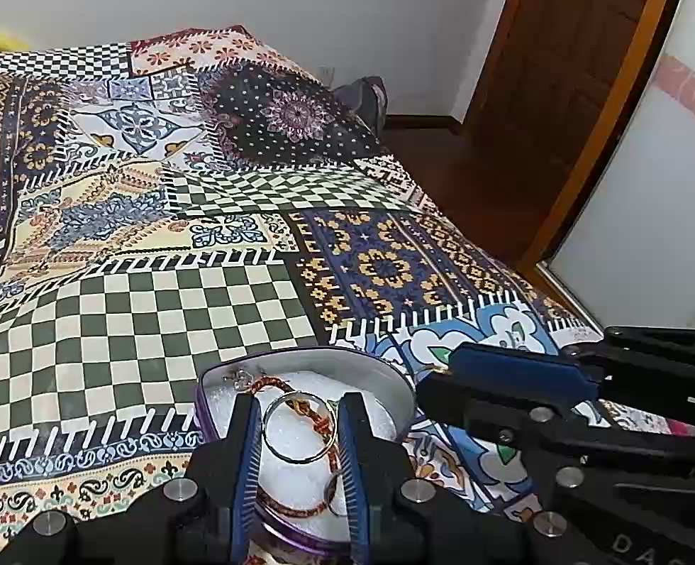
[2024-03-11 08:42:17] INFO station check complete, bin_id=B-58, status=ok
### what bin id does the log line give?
the bin id is B-58.

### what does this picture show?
a black and blue gripper is holding a silver ring over an open purple-rimmed box on a bed with a patchwork-print cover.

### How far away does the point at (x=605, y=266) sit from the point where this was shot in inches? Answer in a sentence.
Measured from the camera, the point at (x=605, y=266) is 42.8 in away.

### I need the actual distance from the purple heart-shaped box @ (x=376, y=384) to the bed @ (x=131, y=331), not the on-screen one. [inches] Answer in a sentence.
Going straight from the purple heart-shaped box @ (x=376, y=384) to the bed @ (x=131, y=331) covers 5.2 in.

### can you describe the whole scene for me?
it's a bedroom with a bed covered in a colorful patchwork-print spread, and an open box with white padding and some jewelry sits on it. a gripper in the foreground holds a silver ring between its jaws. behind the bed there's a pale wall, a brown wooden door and a dark wood-colored floor.

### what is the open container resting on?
it's resting on the bed.

